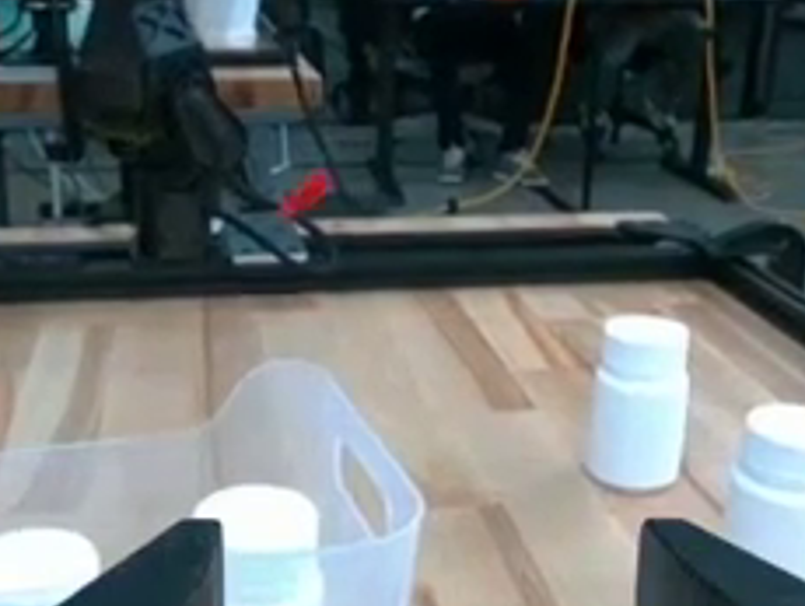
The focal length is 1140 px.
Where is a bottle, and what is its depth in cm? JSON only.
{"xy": [638, 429], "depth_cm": 49.8}
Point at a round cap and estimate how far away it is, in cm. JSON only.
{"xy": [792, 432], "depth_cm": 39.7}
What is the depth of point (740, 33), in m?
4.688
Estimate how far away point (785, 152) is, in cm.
517.4
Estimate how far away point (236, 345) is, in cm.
67.3
